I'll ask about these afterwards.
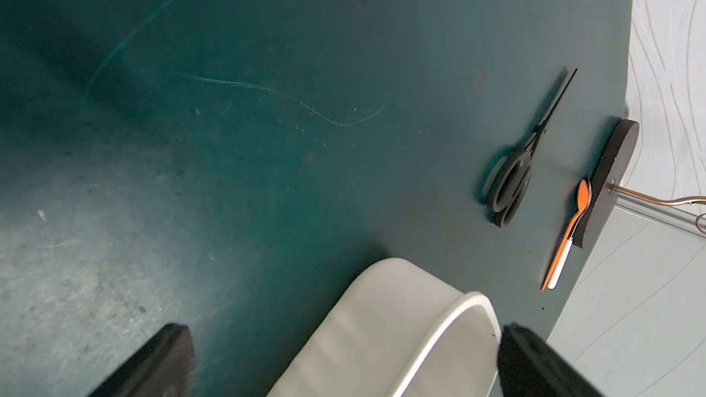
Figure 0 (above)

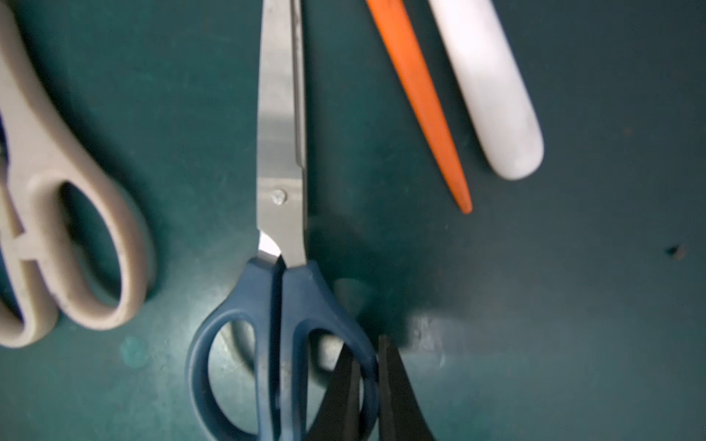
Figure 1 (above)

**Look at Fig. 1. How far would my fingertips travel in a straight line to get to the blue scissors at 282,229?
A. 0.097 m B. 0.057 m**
B

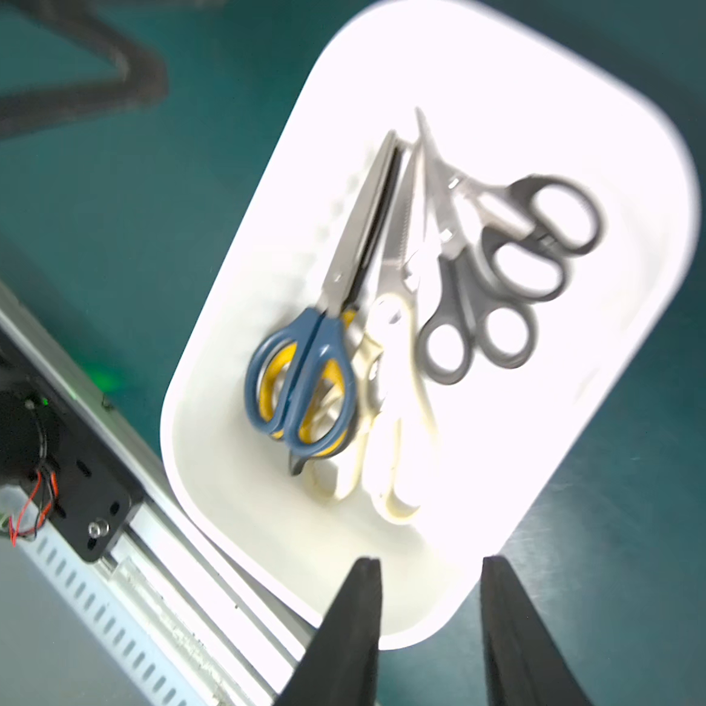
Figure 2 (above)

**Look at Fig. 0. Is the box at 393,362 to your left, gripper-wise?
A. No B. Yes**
A

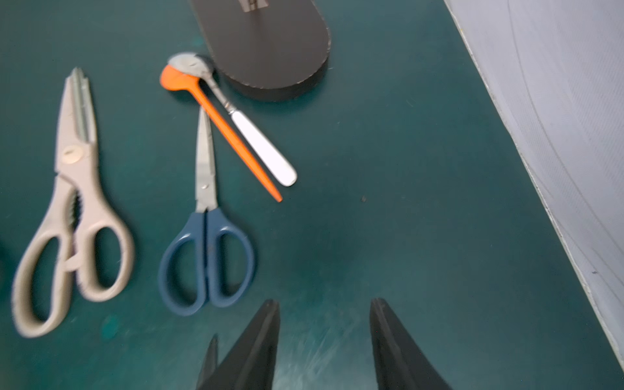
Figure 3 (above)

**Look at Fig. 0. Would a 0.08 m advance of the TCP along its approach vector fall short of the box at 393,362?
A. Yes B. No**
B

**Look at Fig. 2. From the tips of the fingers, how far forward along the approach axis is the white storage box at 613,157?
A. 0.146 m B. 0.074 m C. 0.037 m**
A

